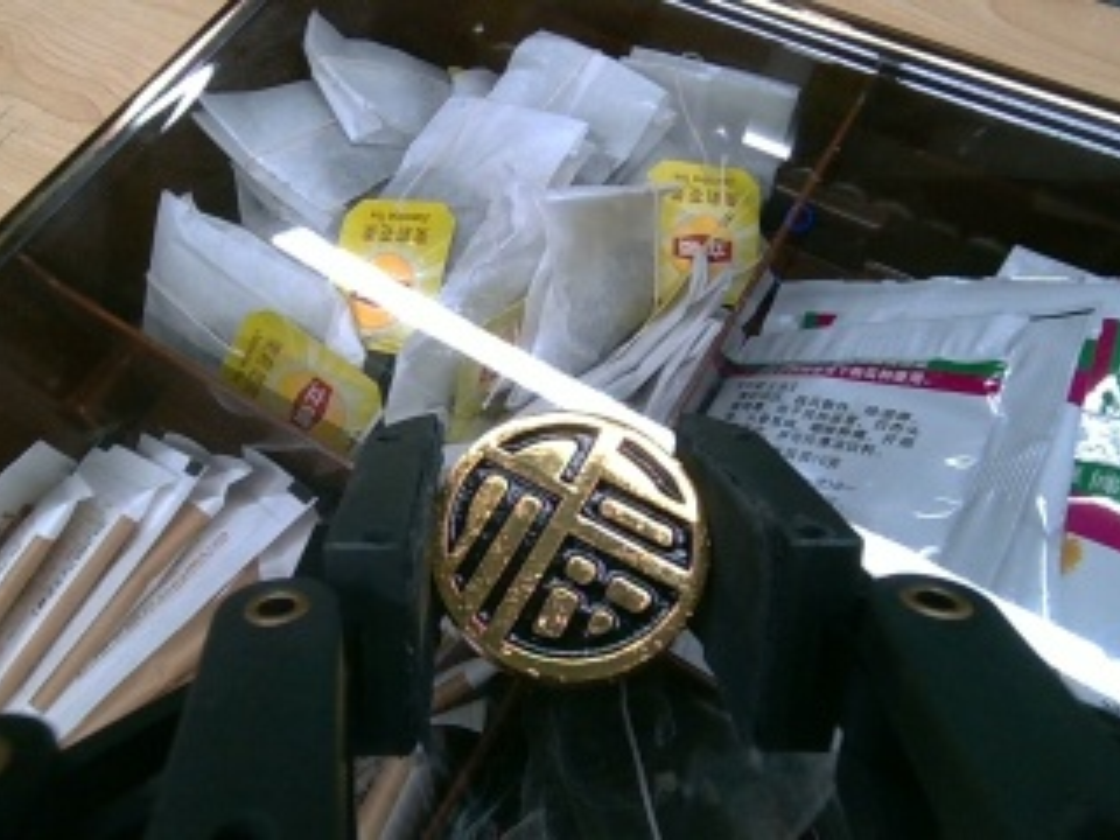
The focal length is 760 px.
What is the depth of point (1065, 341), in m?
0.128
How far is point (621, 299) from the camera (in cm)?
14.9
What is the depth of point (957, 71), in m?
0.145
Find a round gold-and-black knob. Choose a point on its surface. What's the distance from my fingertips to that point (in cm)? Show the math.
Where the fingertips would meet: at (552, 464), depth ≈ 11.2 cm
Round gold-and-black knob: at (568, 544), depth ≈ 8.2 cm
Ahead = object depth − fingertip depth = 8.2 − 11.2 = -3.0 cm
Right of the fingertips ≈ -0.1 cm
Down from the fingertips ≈ 0.7 cm
Distance = √(ahead² + right² + down²) = √((-3.0)² + (-0.1)² + 0.7²) = 3.1 cm
